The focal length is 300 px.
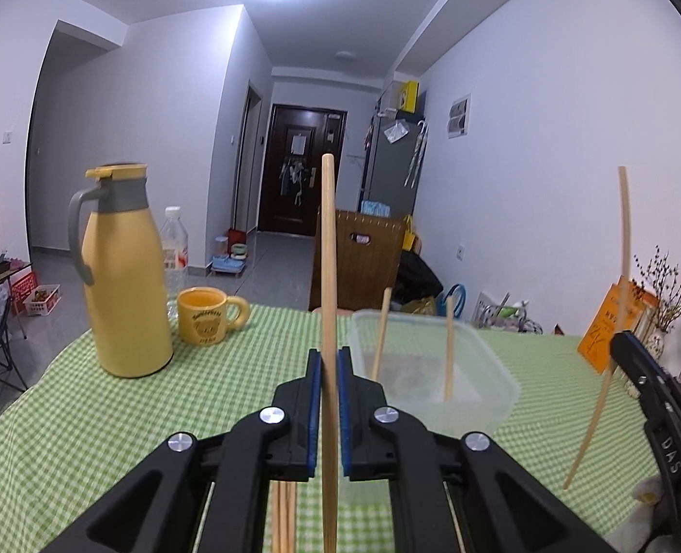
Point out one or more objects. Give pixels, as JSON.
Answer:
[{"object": "clear plastic container", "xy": [500, 379]}]

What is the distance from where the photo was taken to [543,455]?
32.4 centimetres

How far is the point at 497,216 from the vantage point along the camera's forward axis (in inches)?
59.94

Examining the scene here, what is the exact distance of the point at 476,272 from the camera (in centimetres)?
170.0

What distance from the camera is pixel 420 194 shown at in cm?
288.4

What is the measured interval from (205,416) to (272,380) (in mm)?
130

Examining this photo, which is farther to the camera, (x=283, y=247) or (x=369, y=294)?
(x=283, y=247)

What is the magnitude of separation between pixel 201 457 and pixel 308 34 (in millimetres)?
3740

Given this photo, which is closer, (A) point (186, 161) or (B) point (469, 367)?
(B) point (469, 367)

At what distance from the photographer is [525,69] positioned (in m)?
1.108

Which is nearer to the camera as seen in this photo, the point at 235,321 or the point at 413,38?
the point at 235,321

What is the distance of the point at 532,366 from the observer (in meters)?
0.587

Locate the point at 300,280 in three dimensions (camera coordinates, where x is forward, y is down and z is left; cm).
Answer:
(296.6, 4.3, 40.1)

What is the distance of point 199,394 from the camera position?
0.379 m

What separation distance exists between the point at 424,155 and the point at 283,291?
197.2 cm

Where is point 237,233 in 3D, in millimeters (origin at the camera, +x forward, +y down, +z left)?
(3057, -469, 1100)

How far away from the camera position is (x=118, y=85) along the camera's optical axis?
1.897m

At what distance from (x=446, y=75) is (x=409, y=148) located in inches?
35.59
